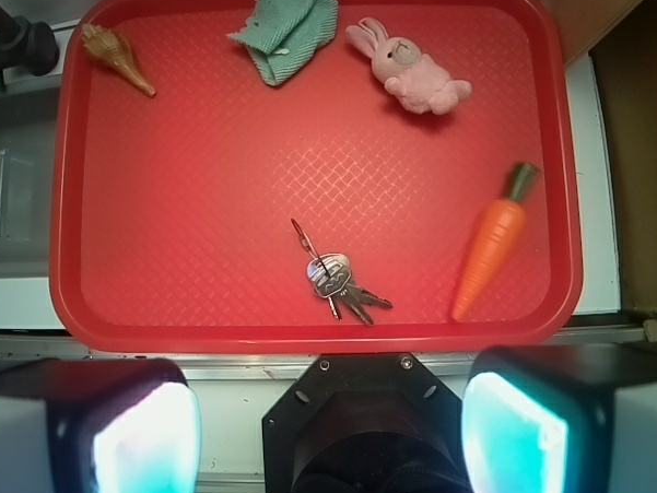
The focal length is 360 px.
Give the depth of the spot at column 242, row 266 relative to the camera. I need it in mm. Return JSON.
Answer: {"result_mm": 286}
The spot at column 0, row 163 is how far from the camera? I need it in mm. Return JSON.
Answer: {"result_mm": 305}
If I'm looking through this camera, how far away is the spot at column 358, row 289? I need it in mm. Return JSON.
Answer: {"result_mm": 278}
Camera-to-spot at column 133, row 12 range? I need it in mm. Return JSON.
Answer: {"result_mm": 300}
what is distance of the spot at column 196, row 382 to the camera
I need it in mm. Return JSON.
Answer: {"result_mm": 286}
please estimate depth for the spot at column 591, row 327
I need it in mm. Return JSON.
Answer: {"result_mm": 288}
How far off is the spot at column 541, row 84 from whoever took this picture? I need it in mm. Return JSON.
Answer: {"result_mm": 293}
